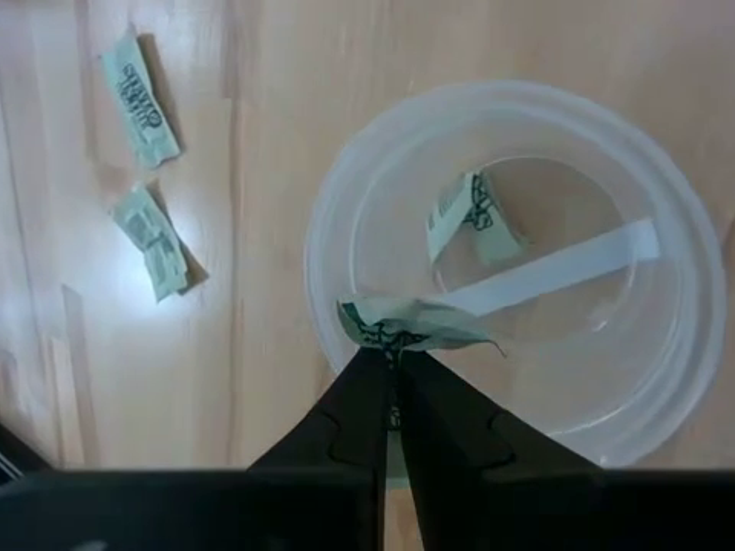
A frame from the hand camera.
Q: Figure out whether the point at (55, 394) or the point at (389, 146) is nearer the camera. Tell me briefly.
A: Looks like the point at (389, 146).
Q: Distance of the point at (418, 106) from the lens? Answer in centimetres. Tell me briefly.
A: It's about 18.5 cm away.
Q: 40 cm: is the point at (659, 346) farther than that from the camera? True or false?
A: False.
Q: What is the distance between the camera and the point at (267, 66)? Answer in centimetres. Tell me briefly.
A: That's 21.2 cm.
